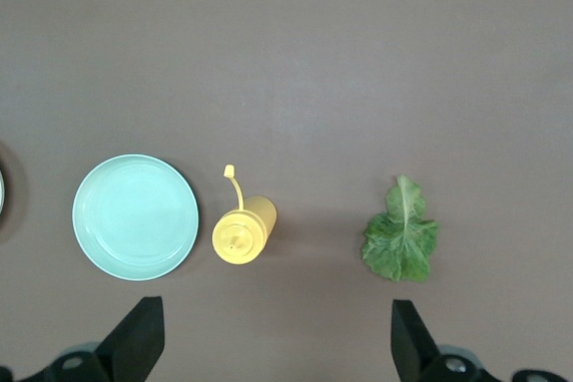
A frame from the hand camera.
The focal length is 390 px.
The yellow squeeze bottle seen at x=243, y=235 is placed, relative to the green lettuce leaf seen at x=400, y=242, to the left in this shot.
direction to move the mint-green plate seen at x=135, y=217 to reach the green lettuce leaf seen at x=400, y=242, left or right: right
